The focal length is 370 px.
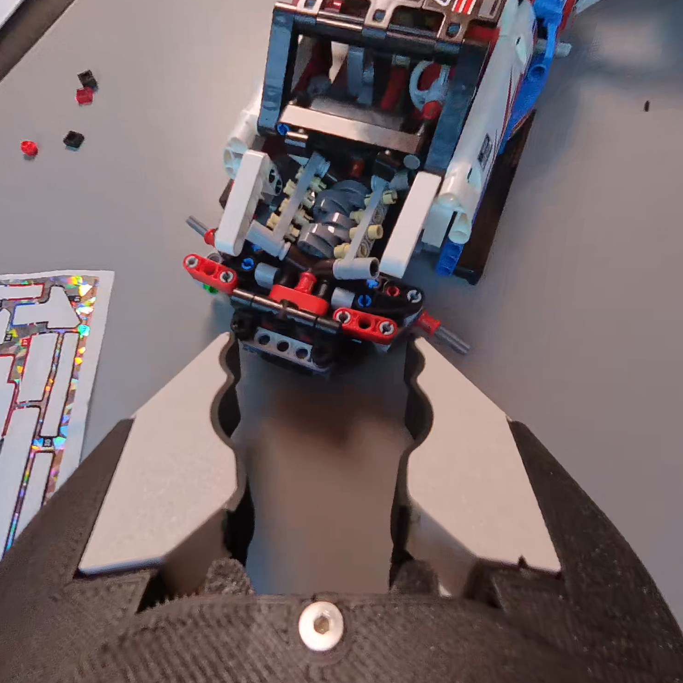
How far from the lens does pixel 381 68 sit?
0.143m

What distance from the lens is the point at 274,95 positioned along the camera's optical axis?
0.449 ft

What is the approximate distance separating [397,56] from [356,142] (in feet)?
0.123

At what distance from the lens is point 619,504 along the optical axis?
0.444ft

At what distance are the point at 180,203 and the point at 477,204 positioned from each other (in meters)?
0.142

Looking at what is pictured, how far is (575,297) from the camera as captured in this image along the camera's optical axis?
6.52 inches

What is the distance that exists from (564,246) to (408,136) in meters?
0.092

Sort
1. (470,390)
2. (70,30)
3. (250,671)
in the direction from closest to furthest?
(250,671) → (470,390) → (70,30)

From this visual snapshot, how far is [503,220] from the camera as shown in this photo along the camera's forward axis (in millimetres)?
181

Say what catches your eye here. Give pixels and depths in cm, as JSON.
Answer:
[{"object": "grey table", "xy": [600, 360], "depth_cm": 15.6}]

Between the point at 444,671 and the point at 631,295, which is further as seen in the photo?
the point at 631,295

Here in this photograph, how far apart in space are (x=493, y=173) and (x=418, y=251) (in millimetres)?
56

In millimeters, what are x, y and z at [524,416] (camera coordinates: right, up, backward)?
(72, -30, -148)

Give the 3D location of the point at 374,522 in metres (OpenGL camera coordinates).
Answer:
(0.012, -0.069, -0.136)

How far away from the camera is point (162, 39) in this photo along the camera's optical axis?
0.770 ft

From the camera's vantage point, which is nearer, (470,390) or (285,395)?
(470,390)

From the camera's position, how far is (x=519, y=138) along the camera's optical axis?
19.1cm

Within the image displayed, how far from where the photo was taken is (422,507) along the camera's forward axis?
6.9cm
